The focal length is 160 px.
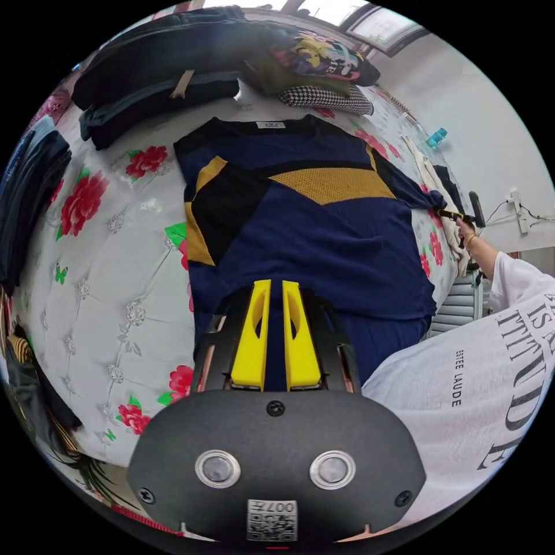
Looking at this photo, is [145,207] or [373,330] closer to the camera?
[145,207]

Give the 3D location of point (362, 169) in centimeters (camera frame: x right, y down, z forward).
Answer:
(22.4, -30.7, 34.6)

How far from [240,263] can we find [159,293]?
0.136 metres

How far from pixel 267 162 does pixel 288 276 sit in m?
0.228

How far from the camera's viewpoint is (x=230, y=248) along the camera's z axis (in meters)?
0.228

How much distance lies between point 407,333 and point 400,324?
0.056m

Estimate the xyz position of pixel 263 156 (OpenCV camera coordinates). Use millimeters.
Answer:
(-31, -247, 266)

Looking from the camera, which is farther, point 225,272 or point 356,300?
point 356,300

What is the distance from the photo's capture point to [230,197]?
23.0cm

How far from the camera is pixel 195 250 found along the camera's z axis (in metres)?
0.214

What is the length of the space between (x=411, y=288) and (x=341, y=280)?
264 mm

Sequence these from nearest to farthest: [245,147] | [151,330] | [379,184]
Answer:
1. [151,330]
2. [245,147]
3. [379,184]

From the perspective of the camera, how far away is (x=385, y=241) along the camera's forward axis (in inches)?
13.40

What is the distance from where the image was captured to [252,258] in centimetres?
23.8

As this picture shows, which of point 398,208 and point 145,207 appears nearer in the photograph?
point 145,207

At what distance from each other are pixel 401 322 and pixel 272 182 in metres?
0.436

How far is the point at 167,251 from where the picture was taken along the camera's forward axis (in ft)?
0.705

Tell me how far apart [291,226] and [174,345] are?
0.266 metres

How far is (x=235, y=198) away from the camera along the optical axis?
0.233 metres

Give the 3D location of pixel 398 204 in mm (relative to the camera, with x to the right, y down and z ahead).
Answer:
(355, -230, 376)

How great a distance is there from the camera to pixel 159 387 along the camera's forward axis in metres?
0.194

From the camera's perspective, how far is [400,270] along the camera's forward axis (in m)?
0.349

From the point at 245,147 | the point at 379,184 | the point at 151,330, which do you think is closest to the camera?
the point at 151,330
